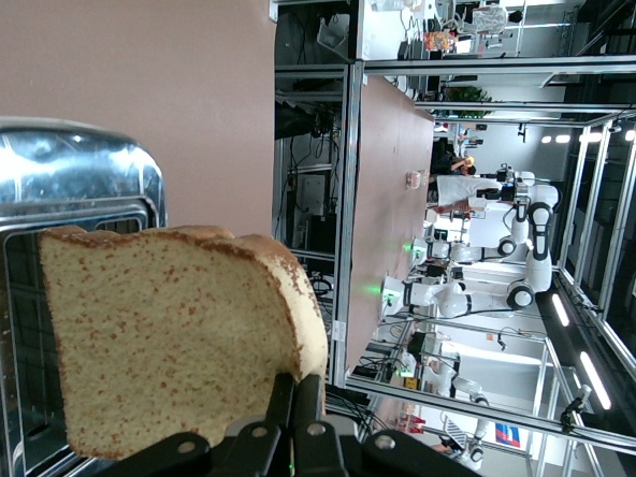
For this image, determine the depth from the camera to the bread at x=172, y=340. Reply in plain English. It's roughly 0.173 m from the lens.
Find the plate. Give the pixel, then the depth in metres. I can't find the plate in this picture.
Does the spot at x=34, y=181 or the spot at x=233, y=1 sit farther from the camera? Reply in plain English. The farther one is the spot at x=233, y=1.
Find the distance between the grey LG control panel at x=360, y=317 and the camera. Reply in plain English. I don't see any grey LG control panel in this image.
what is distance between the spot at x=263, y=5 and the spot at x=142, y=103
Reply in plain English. Around 0.368 m.
